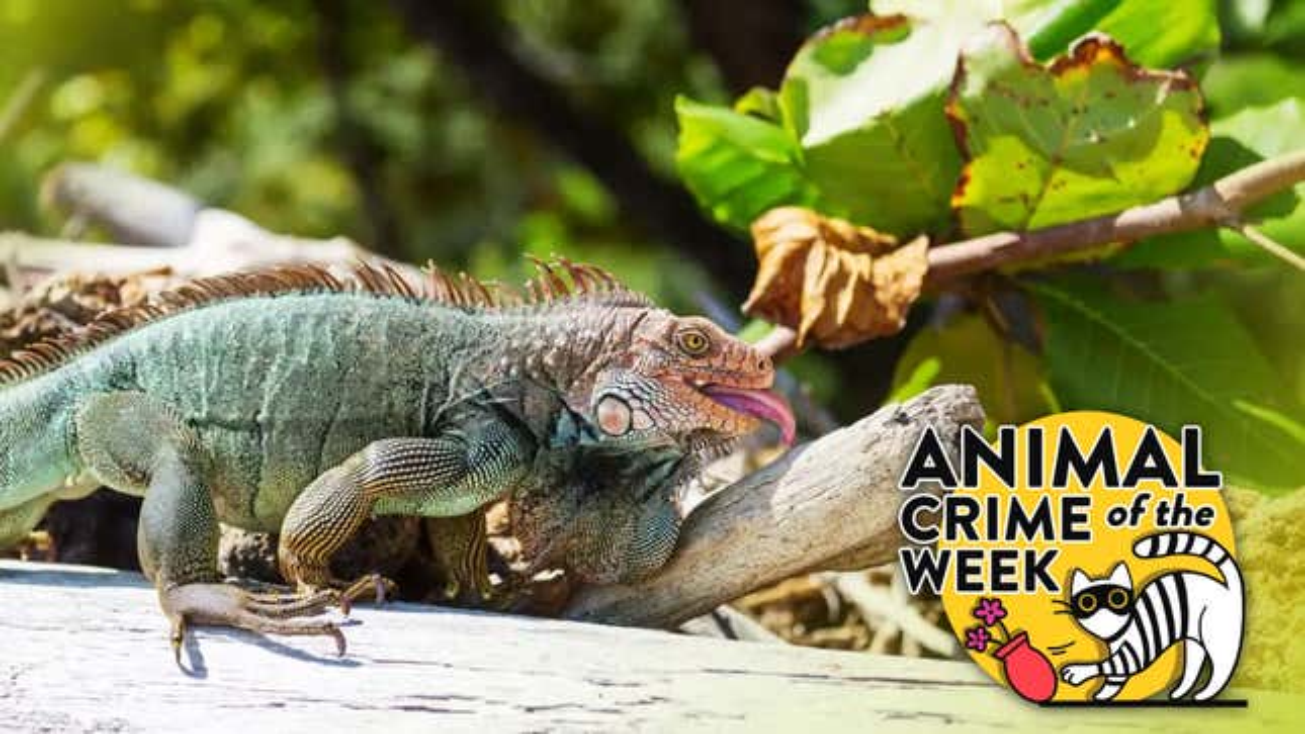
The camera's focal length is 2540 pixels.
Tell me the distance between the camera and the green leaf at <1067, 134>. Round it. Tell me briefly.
Its depth is about 1.5m.
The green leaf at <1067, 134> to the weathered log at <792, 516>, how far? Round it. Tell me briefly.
Approximately 0.3m.
